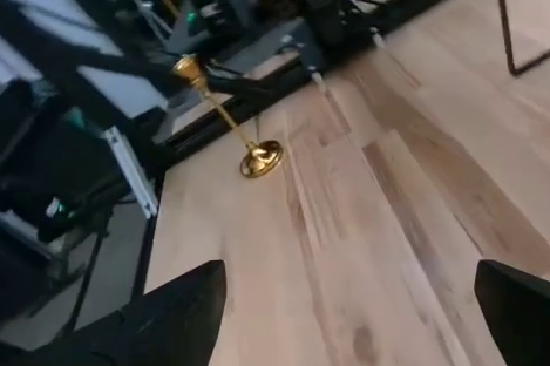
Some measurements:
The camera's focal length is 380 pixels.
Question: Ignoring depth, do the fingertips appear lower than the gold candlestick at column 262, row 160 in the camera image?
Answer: Yes.

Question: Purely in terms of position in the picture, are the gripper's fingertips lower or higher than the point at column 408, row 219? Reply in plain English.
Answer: The gripper's fingertips are lower in the picture.

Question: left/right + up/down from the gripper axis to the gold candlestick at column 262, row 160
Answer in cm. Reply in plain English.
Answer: You'd move 9.5cm left and 6.0cm down.

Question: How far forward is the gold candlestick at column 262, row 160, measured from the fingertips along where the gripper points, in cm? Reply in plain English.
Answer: Around 40.8cm forward.

